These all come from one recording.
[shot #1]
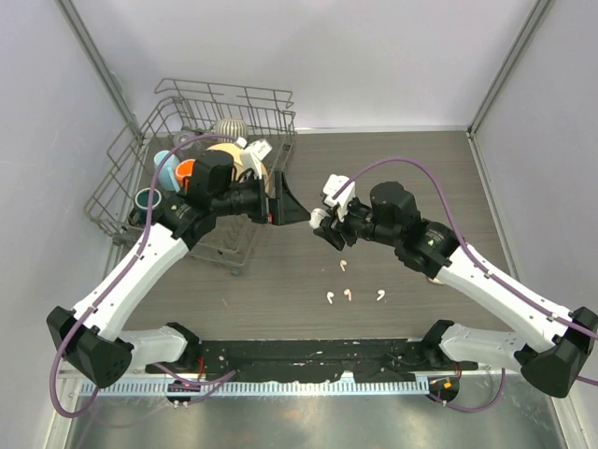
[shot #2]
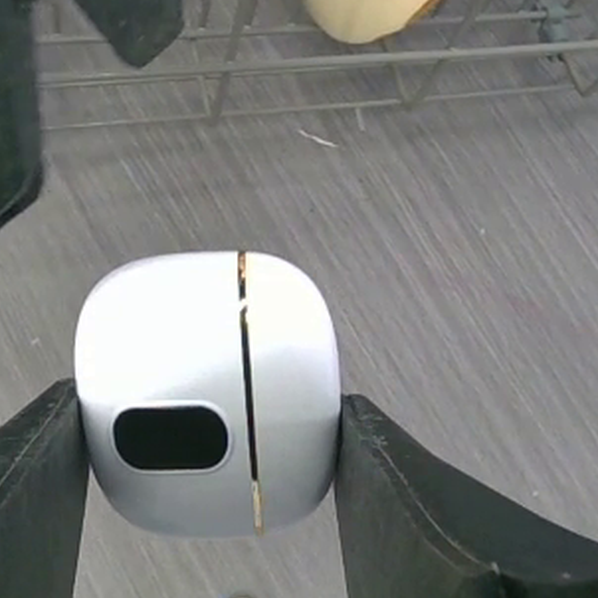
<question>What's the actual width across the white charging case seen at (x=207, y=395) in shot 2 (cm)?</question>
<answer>Approx. 4.3cm</answer>
